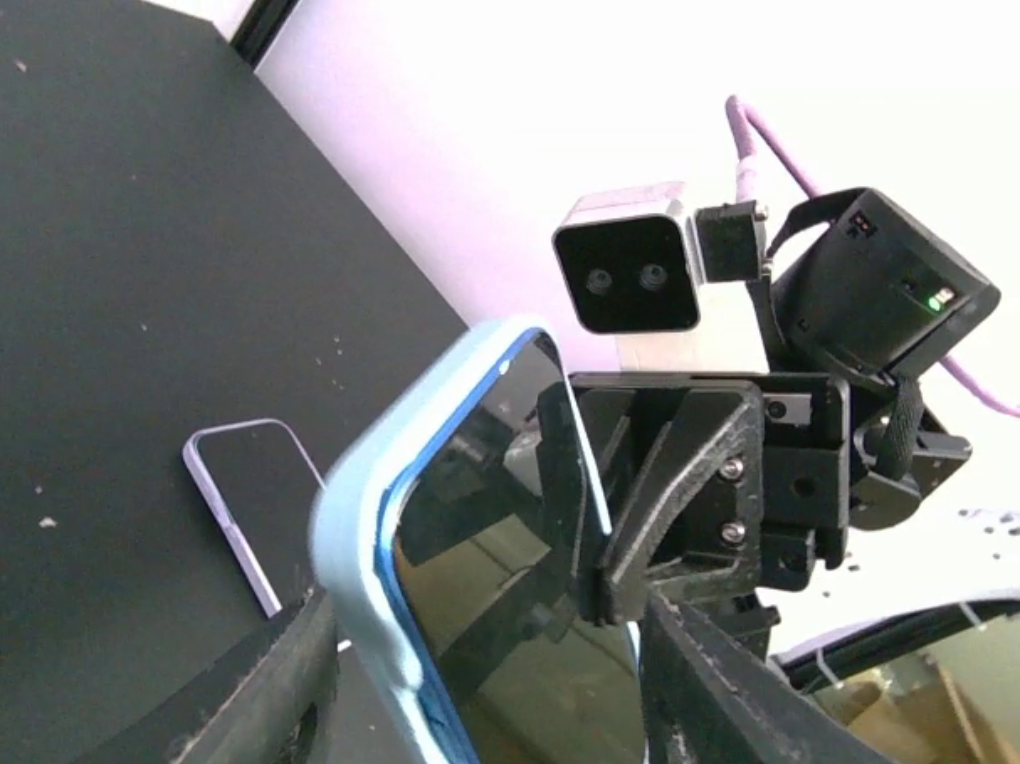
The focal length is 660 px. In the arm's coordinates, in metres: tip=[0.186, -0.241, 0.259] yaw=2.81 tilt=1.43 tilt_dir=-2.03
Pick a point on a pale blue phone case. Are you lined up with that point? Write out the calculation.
Pale blue phone case: at (357, 509)
Spot straight below the gripper: (442, 664)
Offset right in the image ≈ -0.025 m
Offset up in the image ≈ 0.007 m
Image right, in the arm's axes = (cos(yaw), sin(yaw)) = (cos(2.81), sin(2.81)) = (-0.946, 0.326)
Image up, in the arm's axes = (-sin(yaw), cos(yaw)) = (-0.326, -0.946)
Move = offset right × image right + offset up × image up = -0.025 × (-0.946, 0.326) + 0.007 × (-0.326, -0.946) = (0.021, -0.015) m
New position = tip + move = (0.186, -0.241) + (0.021, -0.015) = (0.207, -0.256) m
Distance to move = √(0.021² + (-0.015)²) = 0.026 m
Lined up (within 0.02 m)? 0.026 ≥ 0.02, so no
